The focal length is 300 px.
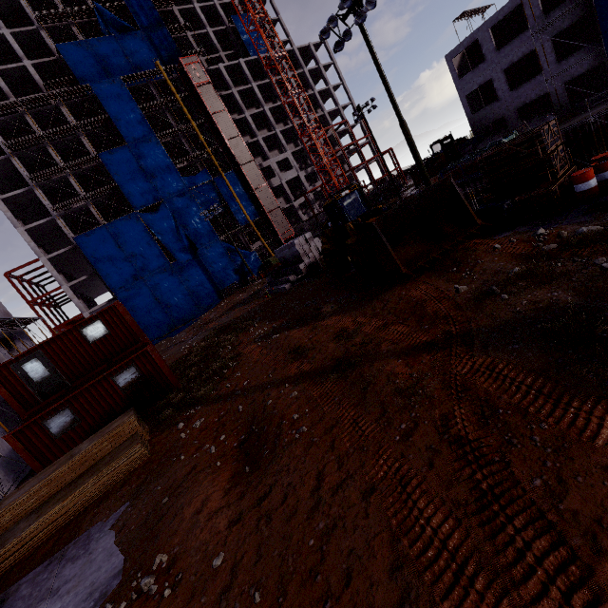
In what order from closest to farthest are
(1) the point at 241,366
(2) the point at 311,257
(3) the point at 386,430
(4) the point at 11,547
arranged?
(3) the point at 386,430 → (4) the point at 11,547 → (1) the point at 241,366 → (2) the point at 311,257

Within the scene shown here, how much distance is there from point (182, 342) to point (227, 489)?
79.4 feet

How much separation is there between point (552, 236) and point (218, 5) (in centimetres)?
7043

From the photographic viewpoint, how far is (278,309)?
63.8 ft

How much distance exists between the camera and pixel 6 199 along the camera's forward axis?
36.3 m

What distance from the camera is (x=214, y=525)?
558 cm

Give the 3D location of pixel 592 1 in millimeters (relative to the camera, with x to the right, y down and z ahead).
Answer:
(23177, -24323, 24438)

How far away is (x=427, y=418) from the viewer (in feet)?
17.5

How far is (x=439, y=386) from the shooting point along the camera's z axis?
589 centimetres

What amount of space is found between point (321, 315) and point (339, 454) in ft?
27.4

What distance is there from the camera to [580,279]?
6660 millimetres

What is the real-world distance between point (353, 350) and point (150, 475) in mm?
6820

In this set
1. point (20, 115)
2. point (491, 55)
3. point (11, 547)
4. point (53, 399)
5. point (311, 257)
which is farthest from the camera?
point (20, 115)

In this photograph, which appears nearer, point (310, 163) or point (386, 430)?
point (386, 430)

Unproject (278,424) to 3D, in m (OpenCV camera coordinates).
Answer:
(-0.63, 2.98, 7.55)

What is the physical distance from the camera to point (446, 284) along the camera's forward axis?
980cm

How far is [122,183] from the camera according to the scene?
40.0 meters

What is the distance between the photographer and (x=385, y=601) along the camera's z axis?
11.1 ft

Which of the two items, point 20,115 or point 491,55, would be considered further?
point 20,115

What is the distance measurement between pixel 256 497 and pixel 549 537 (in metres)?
4.55

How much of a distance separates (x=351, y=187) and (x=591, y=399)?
43.5ft

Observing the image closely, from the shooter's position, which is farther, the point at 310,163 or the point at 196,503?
the point at 310,163

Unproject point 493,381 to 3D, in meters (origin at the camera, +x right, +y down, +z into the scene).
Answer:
(3.32, 1.36, 5.32)
